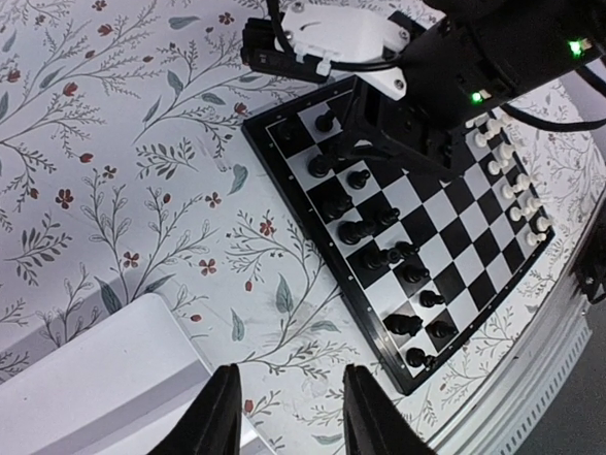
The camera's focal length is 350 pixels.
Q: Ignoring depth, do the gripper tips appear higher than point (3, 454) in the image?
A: Yes.
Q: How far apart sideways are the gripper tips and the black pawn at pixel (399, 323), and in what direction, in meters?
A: It's 0.089 m right.
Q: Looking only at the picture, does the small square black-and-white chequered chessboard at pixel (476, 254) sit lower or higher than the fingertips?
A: The small square black-and-white chequered chessboard at pixel (476, 254) is higher in the picture.
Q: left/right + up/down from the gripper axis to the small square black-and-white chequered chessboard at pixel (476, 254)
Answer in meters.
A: Move 0.184 m right and 0.096 m down.
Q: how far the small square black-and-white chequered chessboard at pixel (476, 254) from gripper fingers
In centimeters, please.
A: 29.0 cm in a straight line.
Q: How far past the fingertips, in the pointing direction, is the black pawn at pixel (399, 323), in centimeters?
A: 14.3 cm or so.
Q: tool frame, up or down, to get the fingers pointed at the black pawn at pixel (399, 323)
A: You'd move down.
